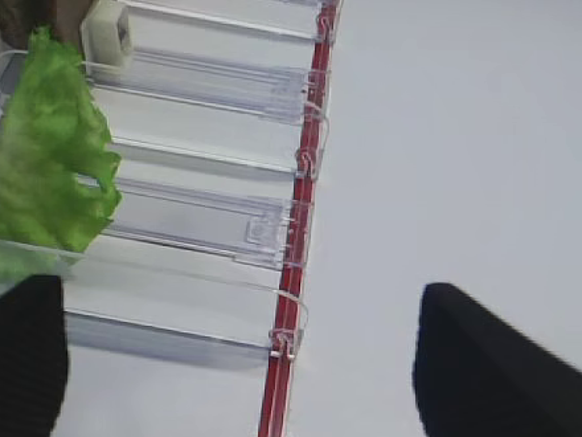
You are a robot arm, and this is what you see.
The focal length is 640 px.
- viewer distance to the red strip located at (287,317): 317 millimeters
- camera depth of the spot at pixel (134,142): 364 millimeters
- direct distance the red strip located at (287,317)–the spot at pixel (169,389): 65 millimeters
- Euclidean the spot at pixel (8,232)–the spot at pixel (169,393): 103 millimeters
- the spot at pixel (169,393) compared to the spot at pixel (192,216), nearer: the spot at pixel (169,393)
